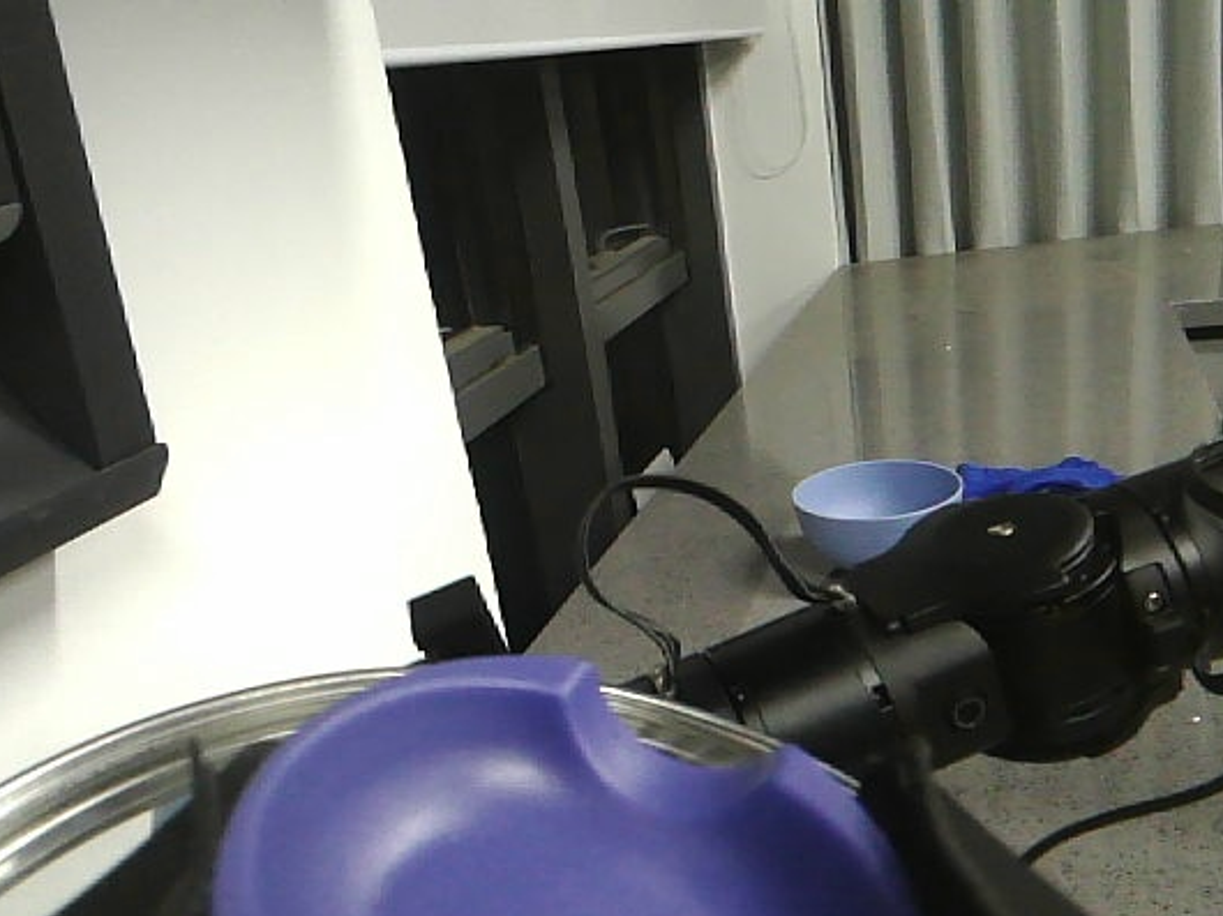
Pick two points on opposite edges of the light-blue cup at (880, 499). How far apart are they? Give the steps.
True size ~ 14.8 cm
Edges: (803, 533), (952, 469)
Size in the image = sqrt((952 - 803)**2 + (533 - 469)**2) = 162 px
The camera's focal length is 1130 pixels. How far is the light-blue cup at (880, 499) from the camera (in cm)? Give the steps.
Depth = focal length * true size / size in the image = 1130 * 14.8 / 162 = 103.2 cm
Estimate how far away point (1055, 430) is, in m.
1.293
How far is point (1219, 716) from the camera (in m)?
0.734
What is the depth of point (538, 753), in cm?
9.7
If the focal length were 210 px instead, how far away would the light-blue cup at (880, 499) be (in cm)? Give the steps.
Depth = focal length * true size / size in the image = 210 * 14.8 / 162 = 19.2 cm
